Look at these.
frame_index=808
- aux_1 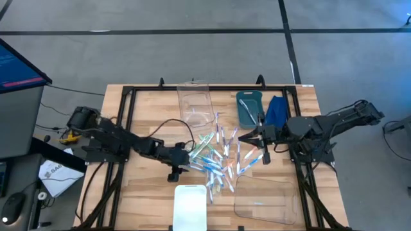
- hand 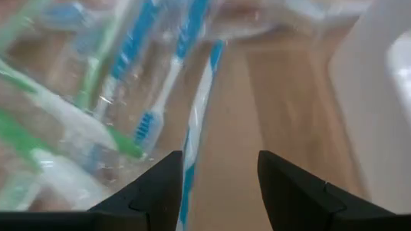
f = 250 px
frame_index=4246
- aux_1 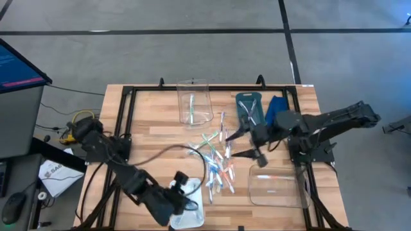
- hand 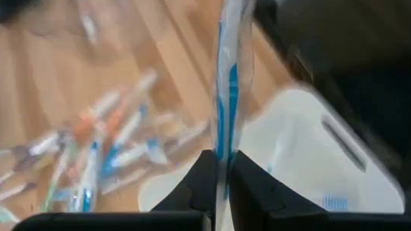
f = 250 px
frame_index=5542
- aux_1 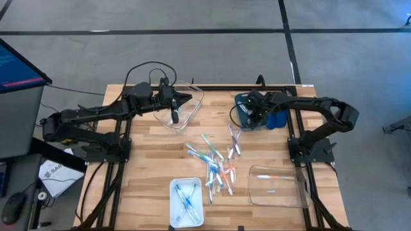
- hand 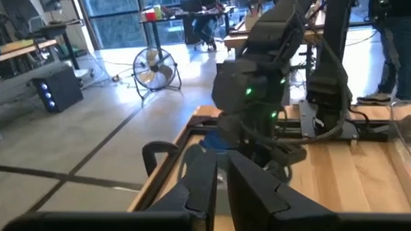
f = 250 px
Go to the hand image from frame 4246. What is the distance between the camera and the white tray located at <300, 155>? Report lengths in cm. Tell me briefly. About 28.6 centimetres from the camera.
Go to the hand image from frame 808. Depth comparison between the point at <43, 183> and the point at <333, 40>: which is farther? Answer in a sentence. The point at <333, 40> is further away.
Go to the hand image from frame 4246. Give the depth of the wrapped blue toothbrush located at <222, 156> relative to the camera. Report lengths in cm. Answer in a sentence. I'd estimate 9.8 centimetres.
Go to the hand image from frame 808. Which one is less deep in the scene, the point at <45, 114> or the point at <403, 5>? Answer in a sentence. It's the point at <403, 5>.
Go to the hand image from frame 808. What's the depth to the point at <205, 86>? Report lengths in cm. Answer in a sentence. That's 16.1 centimetres.
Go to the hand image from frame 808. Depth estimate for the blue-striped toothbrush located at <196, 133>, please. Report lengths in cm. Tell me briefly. 15.1 centimetres from the camera.
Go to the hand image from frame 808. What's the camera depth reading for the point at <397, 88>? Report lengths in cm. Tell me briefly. Estimated at 11.6 centimetres.
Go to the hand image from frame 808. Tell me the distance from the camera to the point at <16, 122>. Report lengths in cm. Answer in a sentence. It's 14.1 centimetres away.
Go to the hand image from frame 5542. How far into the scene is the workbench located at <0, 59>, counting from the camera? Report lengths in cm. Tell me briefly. Estimated at 279.1 centimetres.
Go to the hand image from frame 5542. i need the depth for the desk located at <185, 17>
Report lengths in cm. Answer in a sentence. It's roughly 393.6 centimetres from the lens.
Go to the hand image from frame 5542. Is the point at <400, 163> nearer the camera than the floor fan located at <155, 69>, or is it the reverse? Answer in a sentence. The point at <400, 163> is closer.
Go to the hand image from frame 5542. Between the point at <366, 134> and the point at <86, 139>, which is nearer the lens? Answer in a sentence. The point at <366, 134> is nearer the lens.
